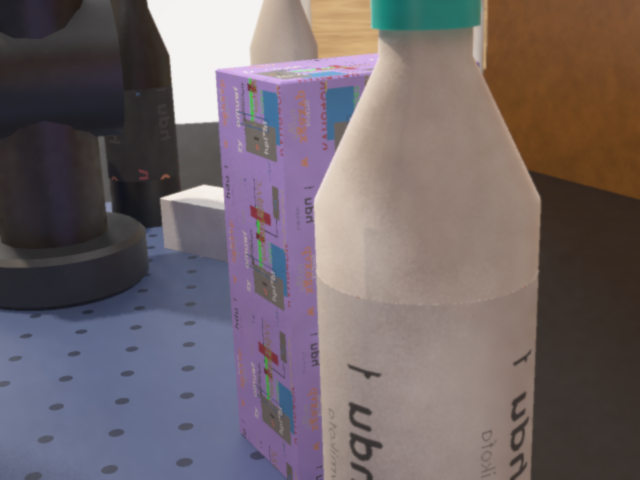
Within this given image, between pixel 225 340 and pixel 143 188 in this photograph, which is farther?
pixel 143 188

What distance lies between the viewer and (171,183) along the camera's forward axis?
75.9 cm

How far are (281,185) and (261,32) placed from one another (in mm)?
459

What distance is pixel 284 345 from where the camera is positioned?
1.184 feet

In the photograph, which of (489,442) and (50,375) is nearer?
(489,442)

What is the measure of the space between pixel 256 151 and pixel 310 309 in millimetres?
65

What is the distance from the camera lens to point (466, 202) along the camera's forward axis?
0.23m

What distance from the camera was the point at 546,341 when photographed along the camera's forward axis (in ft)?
6.90

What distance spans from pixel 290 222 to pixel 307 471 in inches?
4.22

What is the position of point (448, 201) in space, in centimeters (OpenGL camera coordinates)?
(3.3, 1.0, -23.4)

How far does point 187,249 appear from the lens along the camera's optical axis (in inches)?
27.01

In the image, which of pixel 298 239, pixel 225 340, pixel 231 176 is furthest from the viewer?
pixel 225 340

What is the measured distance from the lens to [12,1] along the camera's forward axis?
21.16 inches

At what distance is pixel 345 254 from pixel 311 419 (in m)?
0.14

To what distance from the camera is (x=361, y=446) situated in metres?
0.26

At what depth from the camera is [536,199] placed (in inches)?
9.91

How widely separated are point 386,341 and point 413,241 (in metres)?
0.03

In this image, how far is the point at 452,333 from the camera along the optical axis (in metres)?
0.24

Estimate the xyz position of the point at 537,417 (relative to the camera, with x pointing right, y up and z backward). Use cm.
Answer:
(42.3, -34.5, -176.1)

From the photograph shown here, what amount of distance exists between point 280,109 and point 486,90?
0.10 meters

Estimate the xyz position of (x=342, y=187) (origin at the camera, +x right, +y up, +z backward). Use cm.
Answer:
(0.6, 1.4, -24.7)

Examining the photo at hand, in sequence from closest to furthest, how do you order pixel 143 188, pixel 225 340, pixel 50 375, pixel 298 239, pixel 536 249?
pixel 536 249 < pixel 298 239 < pixel 50 375 < pixel 225 340 < pixel 143 188
